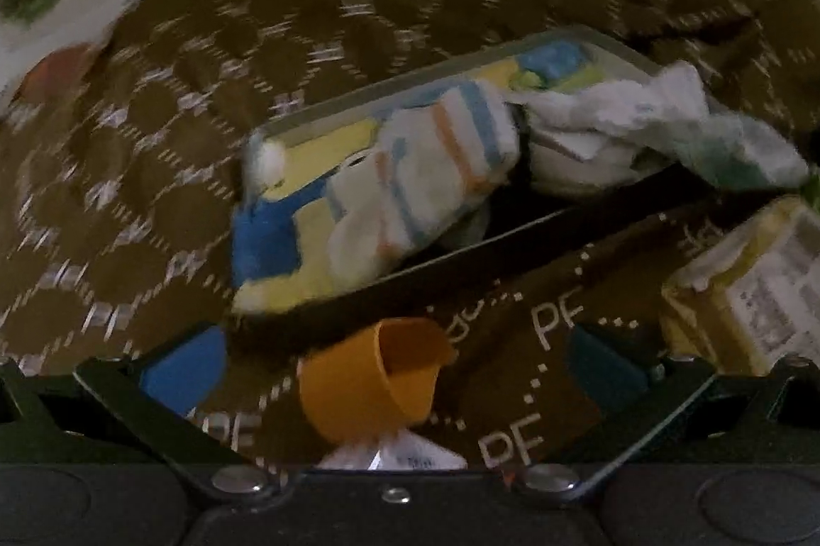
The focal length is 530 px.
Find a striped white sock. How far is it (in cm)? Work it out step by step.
Pixel: (426, 171)
Edge pixels: (326, 245), (507, 103)
Span in the image = √((507 − 326)² + (245 − 103)²) = 230 px
Physical span ≈ 15.0 cm
Distance = focal length × physical span / span in the image = 530 × 15.0 / 230 = 34.6 cm
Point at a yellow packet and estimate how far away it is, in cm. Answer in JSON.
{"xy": [816, 320], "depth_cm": 16.1}
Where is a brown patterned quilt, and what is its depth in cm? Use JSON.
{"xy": [142, 149], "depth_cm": 47.0}
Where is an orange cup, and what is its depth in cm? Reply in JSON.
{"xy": [369, 383], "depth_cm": 20.1}
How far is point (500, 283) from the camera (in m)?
0.30
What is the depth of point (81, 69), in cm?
62.3
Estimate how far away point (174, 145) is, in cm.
47.3
